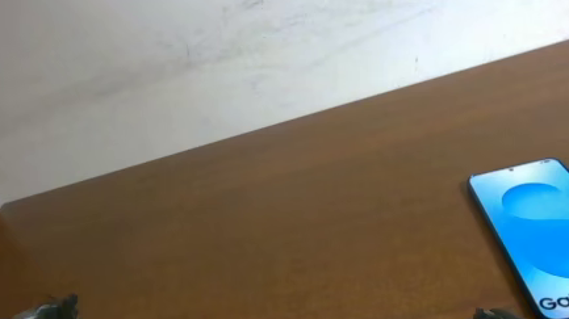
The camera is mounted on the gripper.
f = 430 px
The spot at (457, 117) to the spot at (231, 272), how far?
Options: 667 millimetres | 452 millimetres | 983 millimetres | 306 millimetres
306 millimetres
I'd like the distance from the camera to the spot at (193, 116).
Options: 632 millimetres | 1321 millimetres | 145 millimetres | 303 millimetres
632 millimetres
If I'm looking through this camera, how far away is the spot at (543, 263)?
Options: 2040 millimetres | 538 millimetres | 276 millimetres | 1048 millimetres
276 millimetres
Please give distance of the spot at (153, 12) from the spot at (193, 116).
Options: 311 millimetres | 35 millimetres | 73 millimetres | 151 millimetres
151 millimetres
Let me check the distance from the spot at (227, 299) to the spot at (490, 67).
Options: 125 millimetres | 458 millimetres | 878 millimetres | 239 millimetres
458 millimetres
